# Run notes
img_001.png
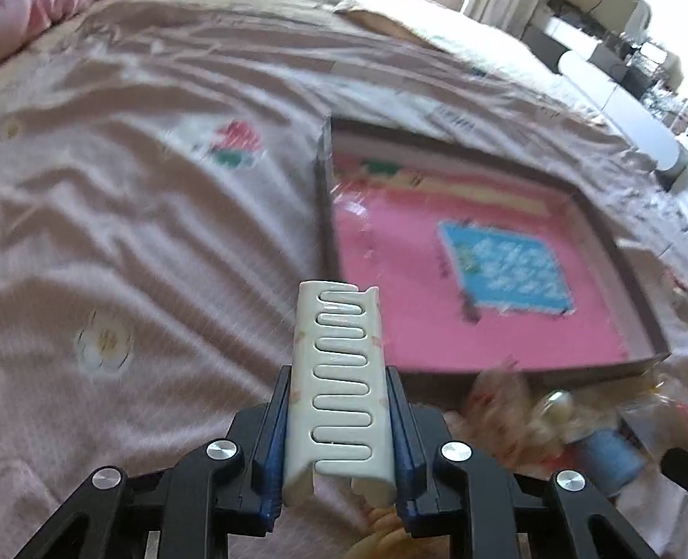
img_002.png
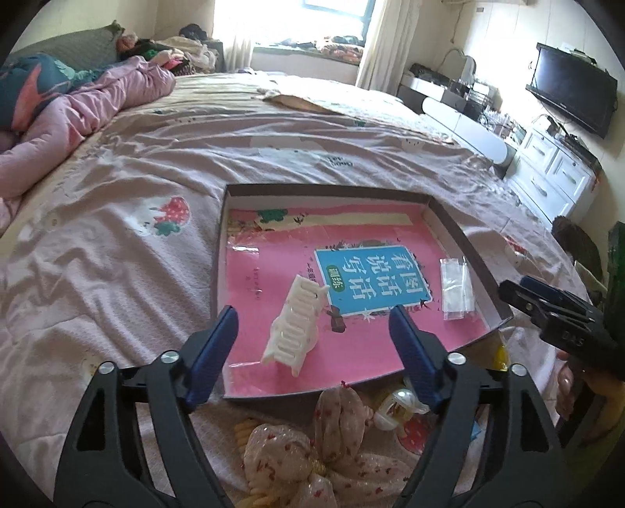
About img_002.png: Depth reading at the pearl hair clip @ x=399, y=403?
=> 13.0 cm.
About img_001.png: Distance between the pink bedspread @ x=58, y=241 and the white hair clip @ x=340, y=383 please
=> 20.5 cm.
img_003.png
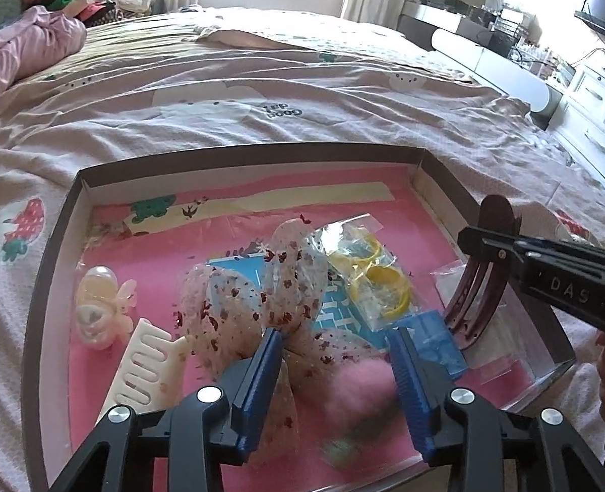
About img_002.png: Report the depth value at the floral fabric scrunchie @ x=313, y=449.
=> 10.6 cm.
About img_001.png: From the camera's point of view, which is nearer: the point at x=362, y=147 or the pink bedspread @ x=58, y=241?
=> The pink bedspread @ x=58, y=241.
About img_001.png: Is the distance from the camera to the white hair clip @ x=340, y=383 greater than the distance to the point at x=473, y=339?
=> Nope.
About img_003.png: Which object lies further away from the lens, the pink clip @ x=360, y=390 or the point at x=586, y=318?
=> The pink clip @ x=360, y=390.
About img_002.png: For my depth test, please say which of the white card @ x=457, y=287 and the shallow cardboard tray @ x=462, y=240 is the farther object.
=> The shallow cardboard tray.
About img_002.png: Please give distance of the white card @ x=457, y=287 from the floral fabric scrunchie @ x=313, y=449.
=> 22.6 cm.
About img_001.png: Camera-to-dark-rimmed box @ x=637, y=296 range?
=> 29.0 cm.
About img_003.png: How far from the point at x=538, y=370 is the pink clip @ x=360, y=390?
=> 13.8 cm.
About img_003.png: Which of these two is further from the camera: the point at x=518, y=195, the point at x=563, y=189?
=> The point at x=563, y=189.
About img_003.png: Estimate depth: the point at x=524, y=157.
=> 39.6 cm.
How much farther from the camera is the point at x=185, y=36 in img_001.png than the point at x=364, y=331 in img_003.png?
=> 27.6 cm.
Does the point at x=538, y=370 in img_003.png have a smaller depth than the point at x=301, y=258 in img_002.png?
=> Yep.
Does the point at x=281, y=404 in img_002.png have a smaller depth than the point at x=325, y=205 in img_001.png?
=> Yep.
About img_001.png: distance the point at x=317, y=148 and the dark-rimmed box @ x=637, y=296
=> 33.2 cm.
